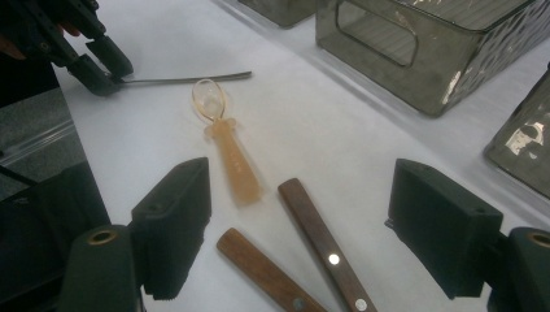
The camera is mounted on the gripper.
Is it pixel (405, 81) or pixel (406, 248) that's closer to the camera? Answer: The nearer one is pixel (406, 248).
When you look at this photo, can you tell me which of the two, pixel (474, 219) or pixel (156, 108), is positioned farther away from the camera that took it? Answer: Pixel (156, 108) lies farther out.
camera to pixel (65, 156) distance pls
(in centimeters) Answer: Roughly 105.9cm from the viewpoint.
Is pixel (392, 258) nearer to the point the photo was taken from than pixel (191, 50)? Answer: Yes.
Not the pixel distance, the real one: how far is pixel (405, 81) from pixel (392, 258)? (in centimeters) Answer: 14.0cm
